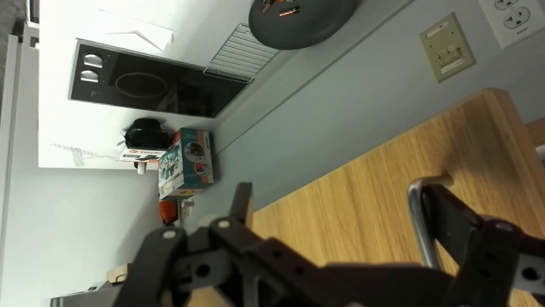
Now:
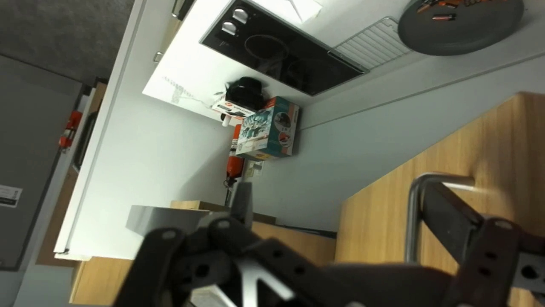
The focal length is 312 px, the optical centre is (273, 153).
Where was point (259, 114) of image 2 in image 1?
[170, 151]
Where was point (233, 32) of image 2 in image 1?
[95, 79]
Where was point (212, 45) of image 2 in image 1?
[83, 98]
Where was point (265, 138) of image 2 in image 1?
[180, 174]
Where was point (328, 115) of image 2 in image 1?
[235, 131]
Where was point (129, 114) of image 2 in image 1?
[31, 194]
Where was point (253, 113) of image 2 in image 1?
[164, 152]
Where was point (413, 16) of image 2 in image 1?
[261, 17]
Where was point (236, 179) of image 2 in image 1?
[174, 223]
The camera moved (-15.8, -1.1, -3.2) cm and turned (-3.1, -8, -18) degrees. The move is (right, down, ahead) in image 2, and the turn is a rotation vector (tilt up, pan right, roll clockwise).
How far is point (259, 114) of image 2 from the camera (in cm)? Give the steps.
Match in image 1: (170, 151)
Lens distortion: small
Corrected for the turn = (170, 151) rotated by (3.1, 8, 18) degrees = (223, 111)
Shift in x = 223 - 259 = -36 px
Pixels from centre = 223 - 273 = -50 px
Depth = (focal length × move right - pixels from centre × move ahead) / shift = (312 × (-15.8) - (-50) × (-3.2)) / (-36) = (-4929.6 - 160) / (-36) = -5089.6 / (-36) = 141.4 cm
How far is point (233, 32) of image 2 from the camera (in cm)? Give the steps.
Match in image 1: (95, 79)
Lens distortion: small
Corrected for the turn = (95, 79) rotated by (3.1, 8, 18) degrees = (177, 23)
Shift in x = 177 - 233 = -56 px
Pixels from centre = 177 - 273 = -96 px
Depth = (focal length × move right - pixels from centre × move ahead) / shift = (312 × (-15.8) - (-96) × (-3.2)) / (-56) = (-4929.6 - 307.2) / (-56) = -5236.8 / (-56) = 93.5 cm
